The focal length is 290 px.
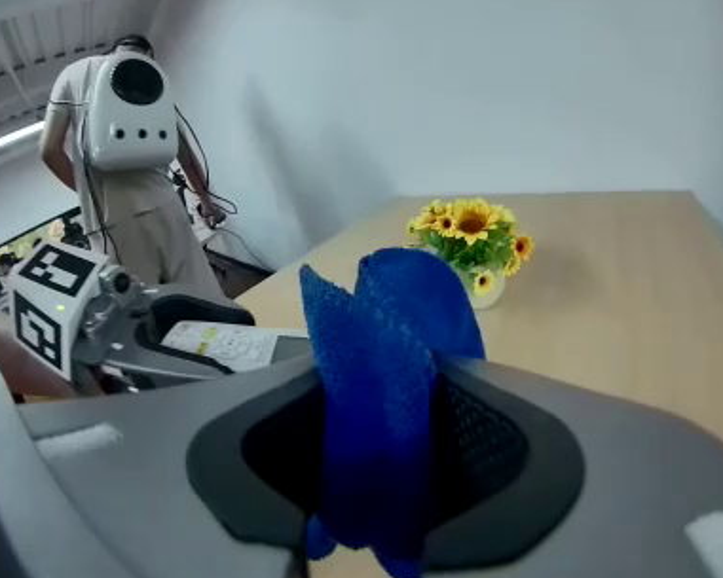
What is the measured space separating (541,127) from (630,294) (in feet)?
1.69

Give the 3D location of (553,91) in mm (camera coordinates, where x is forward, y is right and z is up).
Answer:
(507, 480, 475)

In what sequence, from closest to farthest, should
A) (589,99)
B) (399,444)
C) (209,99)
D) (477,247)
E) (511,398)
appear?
1. (511,398)
2. (399,444)
3. (477,247)
4. (589,99)
5. (209,99)

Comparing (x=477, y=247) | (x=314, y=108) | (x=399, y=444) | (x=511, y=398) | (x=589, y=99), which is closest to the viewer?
(x=511, y=398)

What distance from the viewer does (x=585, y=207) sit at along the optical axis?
554 millimetres

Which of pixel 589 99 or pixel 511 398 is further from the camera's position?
pixel 589 99

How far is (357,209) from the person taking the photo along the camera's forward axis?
49.09 inches

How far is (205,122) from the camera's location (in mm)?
1746

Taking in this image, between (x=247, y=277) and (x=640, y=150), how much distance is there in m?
2.75

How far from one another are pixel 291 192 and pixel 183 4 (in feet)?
5.38

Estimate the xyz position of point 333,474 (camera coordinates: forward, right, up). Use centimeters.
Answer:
(10.3, -1.2, -6.9)

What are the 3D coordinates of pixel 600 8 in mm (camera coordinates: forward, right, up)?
(302, 526, 592)

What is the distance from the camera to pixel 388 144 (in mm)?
941

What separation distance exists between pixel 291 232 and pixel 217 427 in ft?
5.78

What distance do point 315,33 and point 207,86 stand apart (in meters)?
1.14

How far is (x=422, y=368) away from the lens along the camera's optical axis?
0.09 m

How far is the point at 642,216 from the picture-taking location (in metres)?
0.44

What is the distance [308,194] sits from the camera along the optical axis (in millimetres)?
1418

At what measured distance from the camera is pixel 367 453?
3.86 inches

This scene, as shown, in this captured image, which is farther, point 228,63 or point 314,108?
point 228,63

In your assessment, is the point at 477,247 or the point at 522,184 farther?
the point at 522,184

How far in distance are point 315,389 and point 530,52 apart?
839 mm

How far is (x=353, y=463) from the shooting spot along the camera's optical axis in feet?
0.33
